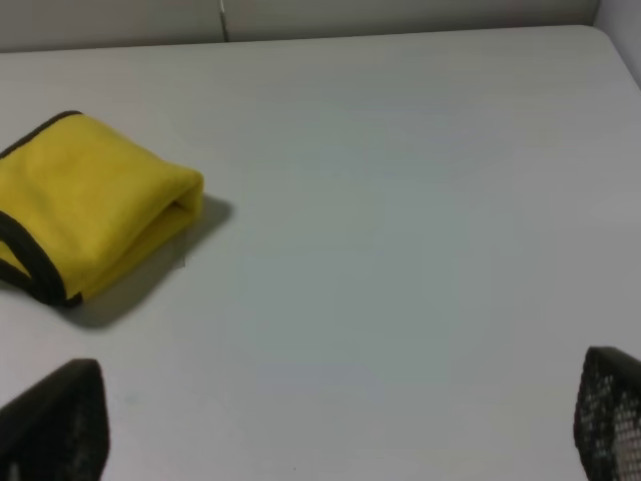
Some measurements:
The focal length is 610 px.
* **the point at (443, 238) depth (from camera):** 0.481 meters.
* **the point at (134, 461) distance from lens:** 0.375 meters.
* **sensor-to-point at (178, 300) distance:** 0.451 meters.
